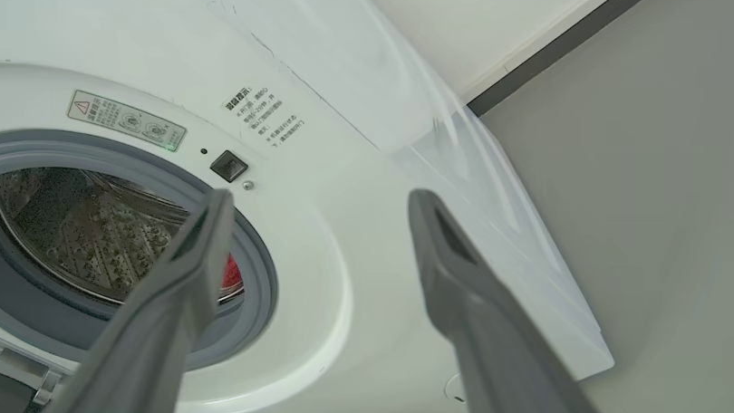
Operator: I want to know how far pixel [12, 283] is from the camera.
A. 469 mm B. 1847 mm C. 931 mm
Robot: A. 469 mm
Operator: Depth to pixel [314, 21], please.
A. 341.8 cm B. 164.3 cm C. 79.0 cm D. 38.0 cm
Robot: D. 38.0 cm
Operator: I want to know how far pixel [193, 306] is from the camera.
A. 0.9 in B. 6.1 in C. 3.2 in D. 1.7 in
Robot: C. 3.2 in
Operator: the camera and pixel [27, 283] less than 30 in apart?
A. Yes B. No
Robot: A. Yes
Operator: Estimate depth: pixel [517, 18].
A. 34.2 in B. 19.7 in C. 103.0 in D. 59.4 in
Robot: A. 34.2 in
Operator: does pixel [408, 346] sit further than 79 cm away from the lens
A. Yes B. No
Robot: B. No
